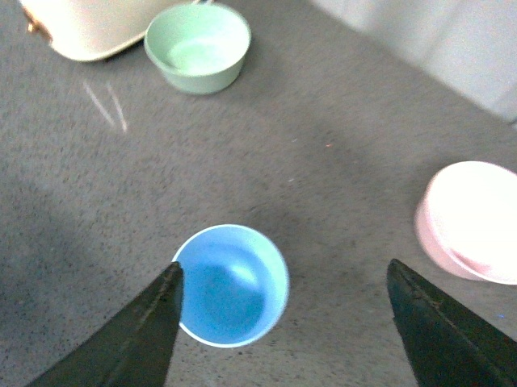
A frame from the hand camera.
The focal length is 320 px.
Operator: For pointing straight at the top blue cup seen at (x=232, y=285), is the needed shift up or down in the camera frame?
a. down
b. up
Robot: a
Operator: 80 millimeters forward along the gripper axis — would that still leave it short of the top blue cup seen at (x=232, y=285)?
a. No
b. Yes
Robot: b
Operator: By how much, and which way, is the top blue cup seen at (x=232, y=285) off to the side of the gripper?
a. right by 32 millimeters
b. left by 32 millimeters
Robot: b
